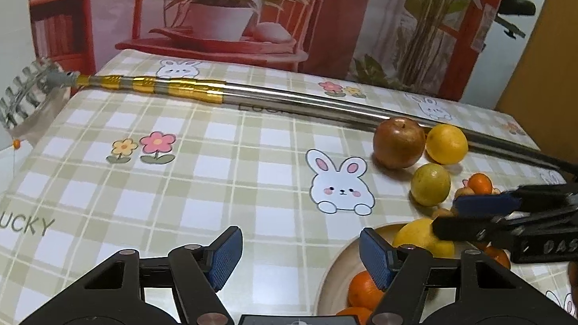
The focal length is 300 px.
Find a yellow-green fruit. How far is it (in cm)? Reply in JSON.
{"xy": [430, 187], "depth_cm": 29.6}
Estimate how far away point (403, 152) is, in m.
0.324
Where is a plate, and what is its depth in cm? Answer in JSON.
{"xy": [330, 300], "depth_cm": 20.2}
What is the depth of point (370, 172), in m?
0.344
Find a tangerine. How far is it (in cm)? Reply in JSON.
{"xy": [364, 294], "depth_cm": 19.5}
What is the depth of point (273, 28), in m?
0.630
